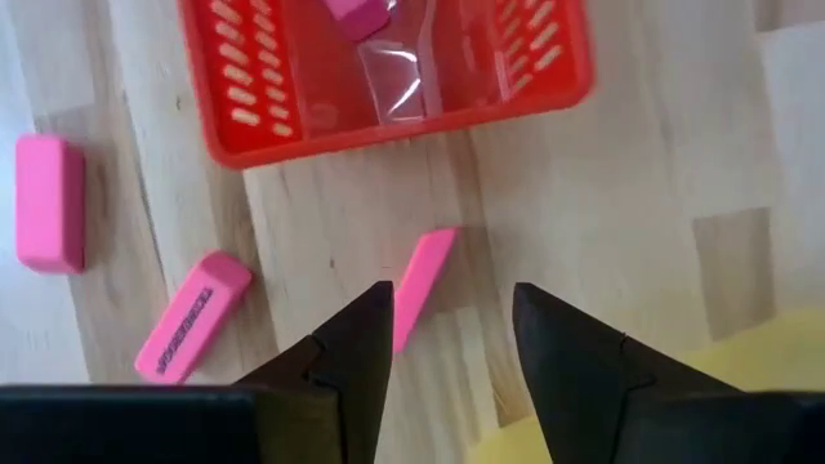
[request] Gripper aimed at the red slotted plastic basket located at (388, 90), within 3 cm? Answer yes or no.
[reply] No.
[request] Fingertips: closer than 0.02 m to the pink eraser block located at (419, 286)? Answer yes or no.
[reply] No.
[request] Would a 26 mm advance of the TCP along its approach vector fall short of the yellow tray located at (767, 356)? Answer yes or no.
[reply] Yes.
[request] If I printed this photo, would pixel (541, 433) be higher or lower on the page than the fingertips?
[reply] In the photo, pixel (541, 433) appears lower than the fingertips.
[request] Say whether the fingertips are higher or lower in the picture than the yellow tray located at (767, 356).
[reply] The fingertips are higher in the picture.
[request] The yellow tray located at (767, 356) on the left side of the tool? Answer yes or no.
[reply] No.
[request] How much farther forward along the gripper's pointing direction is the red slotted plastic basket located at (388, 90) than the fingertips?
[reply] That'd be 8.8 cm.
